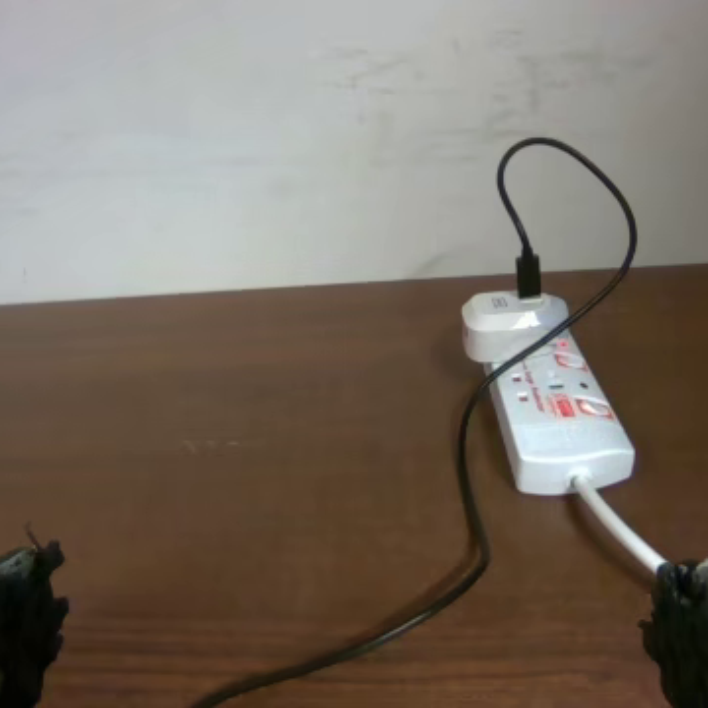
Question: you're the gripper. is the white adapter at column 567, row 441 less than 17 cm from your fingertips? Write 1 for yes and 0 for no.
Answer: 0

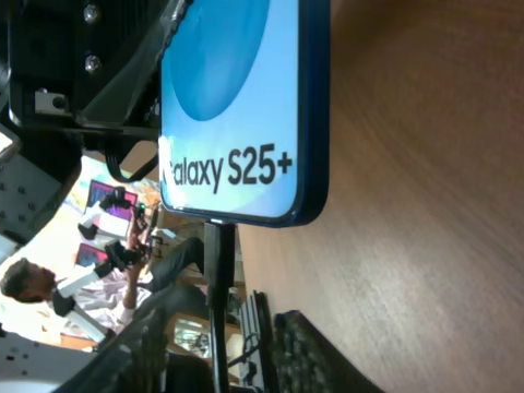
Question: you're the gripper. is the phone at column 243, row 149 less than 9 cm from your fingertips? Write 1 for yes and 0 for no.
Answer: 1

